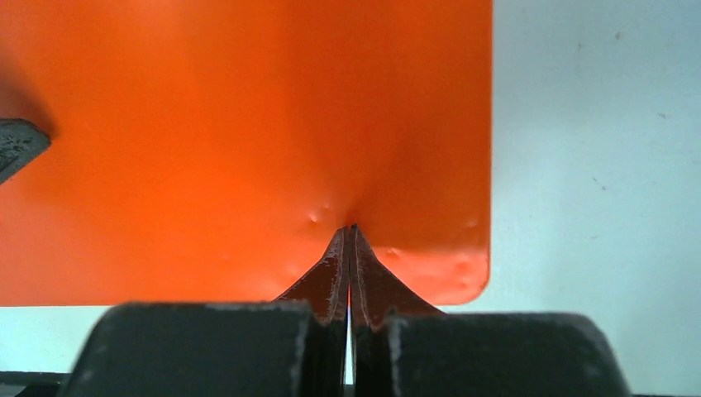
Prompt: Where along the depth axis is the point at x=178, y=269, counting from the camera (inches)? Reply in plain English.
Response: Relative to the camera, the point at x=178, y=269 sits at a depth of 6.8 inches.

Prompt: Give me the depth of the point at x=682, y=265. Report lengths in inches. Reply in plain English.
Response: The distance between the lens and the point at x=682, y=265 is 7.9 inches.

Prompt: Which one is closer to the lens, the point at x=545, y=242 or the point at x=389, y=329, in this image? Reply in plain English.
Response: Of the point at x=545, y=242 and the point at x=389, y=329, the camera is closer to the point at x=389, y=329.

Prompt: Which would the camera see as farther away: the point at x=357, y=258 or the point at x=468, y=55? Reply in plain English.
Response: Of the pair the point at x=357, y=258 and the point at x=468, y=55, the one farther out is the point at x=468, y=55.

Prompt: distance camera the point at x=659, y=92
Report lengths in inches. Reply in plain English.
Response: Measured from the camera, the point at x=659, y=92 is 6.8 inches away.

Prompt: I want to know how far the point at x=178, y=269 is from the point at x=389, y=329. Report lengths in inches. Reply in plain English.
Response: Taking depth into account, the point at x=178, y=269 and the point at x=389, y=329 are 6.5 inches apart.

